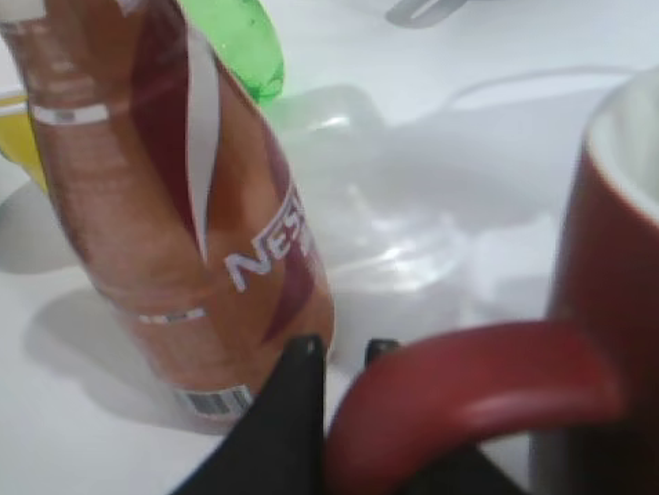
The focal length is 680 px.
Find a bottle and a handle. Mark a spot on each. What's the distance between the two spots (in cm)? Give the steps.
Bottle: pixel (172, 190), depth ≈ 14.3 cm
Handle: pixel (470, 386), depth ≈ 7.2 cm
Gap across the image ≈ 5.3 cm
Depth gap = 14.3 - 7.2 = 7.1 cm
Straight-line distance = √(gap across the image² + depth gap²) = √(5.3² + 7.1²) = 8.9 cm
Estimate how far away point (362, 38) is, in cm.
34.8
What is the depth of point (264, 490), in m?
0.073
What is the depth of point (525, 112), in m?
0.272
